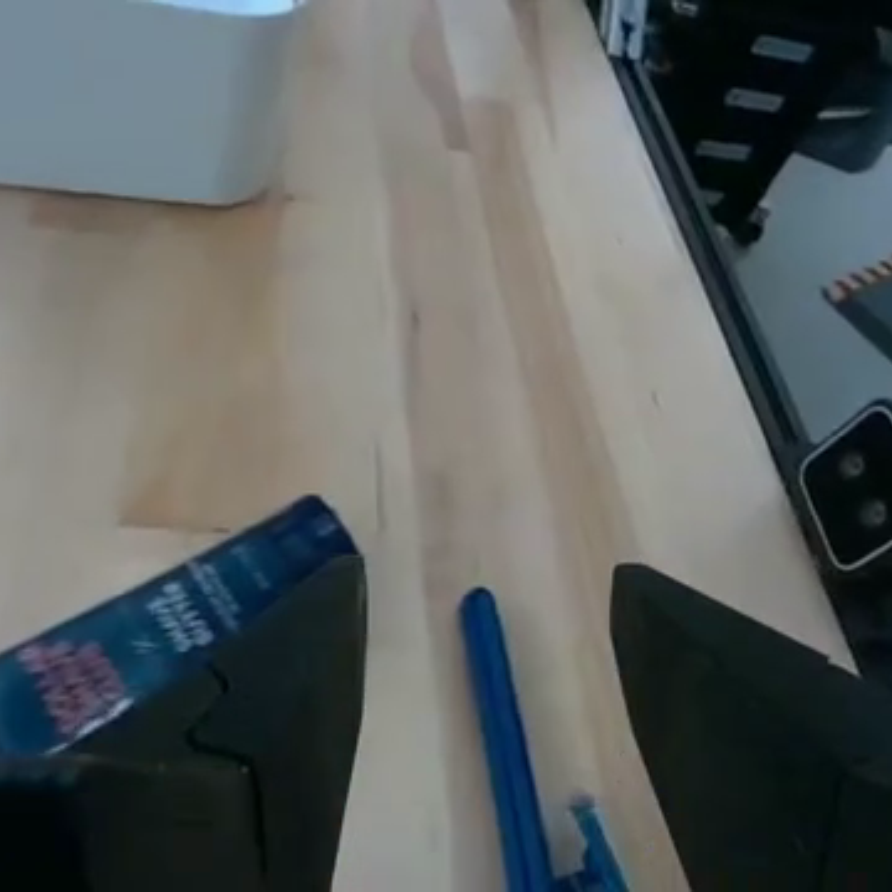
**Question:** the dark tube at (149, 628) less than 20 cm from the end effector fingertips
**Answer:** Yes

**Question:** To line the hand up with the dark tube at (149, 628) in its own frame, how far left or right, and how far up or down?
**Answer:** Left: 7.6 cm, then down: 5.2 cm

